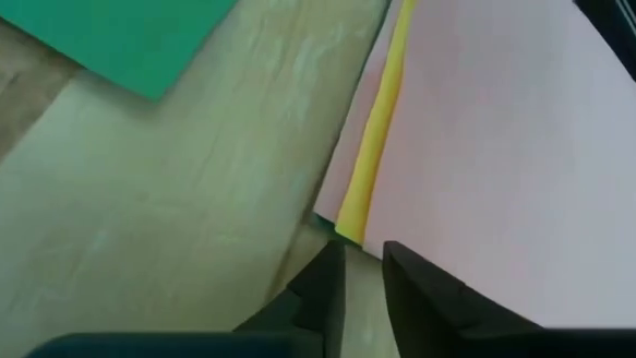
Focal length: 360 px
- In this wrist-cam shot, should you move up or down to point straight at the pink paper located at <337, 179>?
- Up
- For the fingertips to meet the yellow sheet located at <351, 222>, what sideways, vertical and forward/back shift is required?
- Left by 5 mm / up by 5 mm / forward by 18 mm
- How far across, left or right, is the pink paper located at <337, 179> from the jaws?
- Left by 10 mm
- From the wrist camera, does the pink sheet located at <524, 186> show up left or right of the gripper?
- Right
